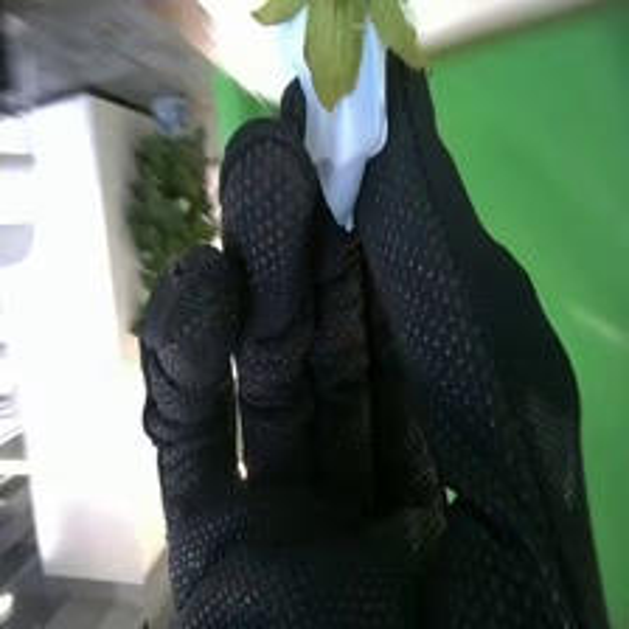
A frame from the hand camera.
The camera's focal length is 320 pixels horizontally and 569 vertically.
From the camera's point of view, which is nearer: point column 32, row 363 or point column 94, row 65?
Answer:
point column 94, row 65
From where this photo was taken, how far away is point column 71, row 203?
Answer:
245 centimetres
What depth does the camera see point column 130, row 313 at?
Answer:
265 centimetres
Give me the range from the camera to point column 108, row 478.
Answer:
265 centimetres
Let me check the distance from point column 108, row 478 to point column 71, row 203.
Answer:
129 centimetres
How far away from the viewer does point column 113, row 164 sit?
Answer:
252 centimetres
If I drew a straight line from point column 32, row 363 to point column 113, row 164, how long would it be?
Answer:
120 centimetres
